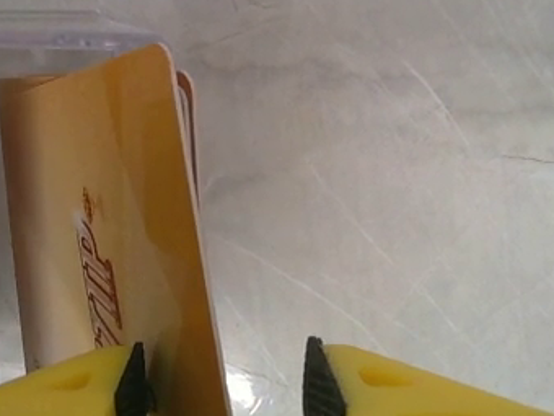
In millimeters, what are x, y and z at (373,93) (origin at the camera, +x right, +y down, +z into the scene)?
(23, -28, 157)

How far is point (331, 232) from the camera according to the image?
0.168 metres

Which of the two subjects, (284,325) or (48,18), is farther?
(284,325)

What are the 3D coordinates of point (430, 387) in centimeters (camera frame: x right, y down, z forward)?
(1.8, 2.1, 7.9)

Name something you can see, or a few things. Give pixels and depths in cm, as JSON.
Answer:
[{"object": "orange card", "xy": [101, 219], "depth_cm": 10.6}]

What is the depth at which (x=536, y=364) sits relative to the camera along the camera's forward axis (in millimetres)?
183

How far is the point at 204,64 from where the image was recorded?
152 millimetres

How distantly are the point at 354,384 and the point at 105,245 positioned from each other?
0.158ft

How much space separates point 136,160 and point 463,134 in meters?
0.097

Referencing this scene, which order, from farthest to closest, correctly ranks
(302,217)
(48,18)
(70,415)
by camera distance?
(302,217) > (48,18) > (70,415)

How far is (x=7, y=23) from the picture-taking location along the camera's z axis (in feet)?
0.475

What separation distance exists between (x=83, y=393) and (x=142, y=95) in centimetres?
4.0

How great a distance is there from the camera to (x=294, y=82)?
0.508ft

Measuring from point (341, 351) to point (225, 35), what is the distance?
0.089m

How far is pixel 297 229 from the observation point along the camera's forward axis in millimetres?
167

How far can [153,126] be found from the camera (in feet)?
0.290

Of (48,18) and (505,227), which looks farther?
(505,227)

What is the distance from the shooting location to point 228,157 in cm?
15.9
